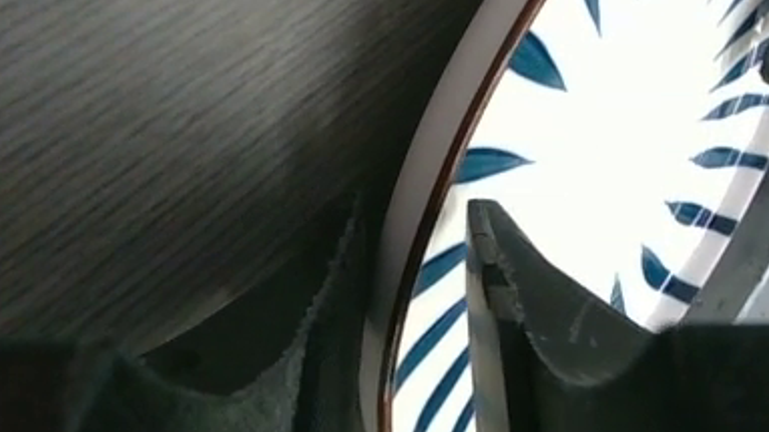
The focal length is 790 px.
the plate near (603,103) left/right of gripper ... right
jaw tips to the plate forward along the gripper's pointing direction ... 46 millimetres
